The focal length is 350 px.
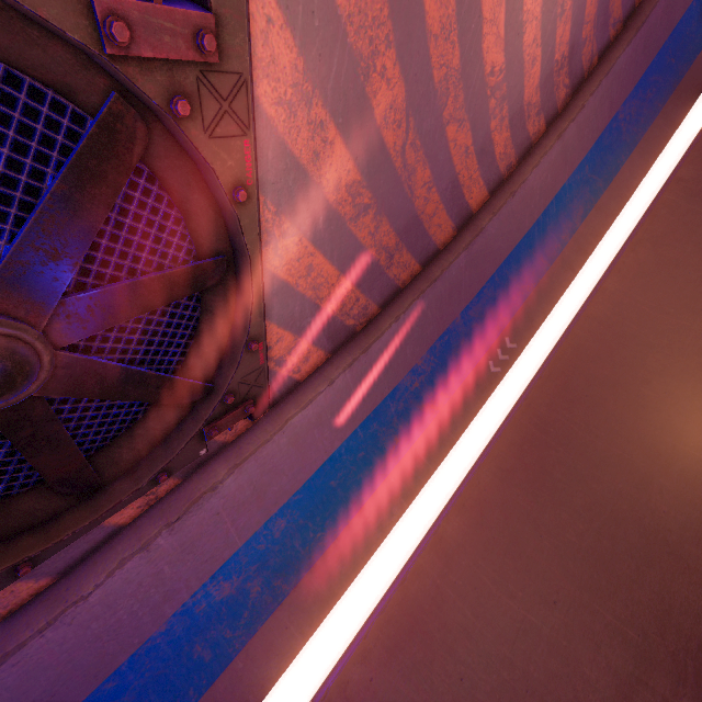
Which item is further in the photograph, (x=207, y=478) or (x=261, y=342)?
(x=207, y=478)

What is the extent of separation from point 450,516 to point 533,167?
34.8ft

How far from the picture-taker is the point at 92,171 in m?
2.81

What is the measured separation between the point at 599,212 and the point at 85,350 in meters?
15.7

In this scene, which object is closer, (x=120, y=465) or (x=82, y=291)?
(x=82, y=291)

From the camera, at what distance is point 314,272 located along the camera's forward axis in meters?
6.92

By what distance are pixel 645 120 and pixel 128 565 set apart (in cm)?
2051

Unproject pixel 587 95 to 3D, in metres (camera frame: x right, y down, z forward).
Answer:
(7.82, -8.43, 11.61)

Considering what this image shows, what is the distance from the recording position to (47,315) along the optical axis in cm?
303

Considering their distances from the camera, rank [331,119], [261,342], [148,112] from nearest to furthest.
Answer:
[148,112] < [261,342] < [331,119]

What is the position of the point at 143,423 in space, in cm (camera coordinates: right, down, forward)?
(-297, 104, 502)

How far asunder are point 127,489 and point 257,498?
9.20 ft

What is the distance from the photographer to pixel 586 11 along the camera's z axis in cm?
1027

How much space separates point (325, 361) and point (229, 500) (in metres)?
3.44

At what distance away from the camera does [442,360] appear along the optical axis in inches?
404

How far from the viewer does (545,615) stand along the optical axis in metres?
7.55

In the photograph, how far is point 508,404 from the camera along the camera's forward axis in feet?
35.8

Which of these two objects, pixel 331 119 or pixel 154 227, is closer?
pixel 154 227

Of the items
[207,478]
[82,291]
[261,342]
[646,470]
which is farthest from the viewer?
[646,470]

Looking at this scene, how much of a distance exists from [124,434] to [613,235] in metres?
16.3

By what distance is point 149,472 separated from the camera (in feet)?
16.0

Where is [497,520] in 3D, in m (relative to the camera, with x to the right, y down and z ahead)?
(3.65, 4.23, 8.76)

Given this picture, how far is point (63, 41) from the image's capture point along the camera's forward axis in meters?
2.46
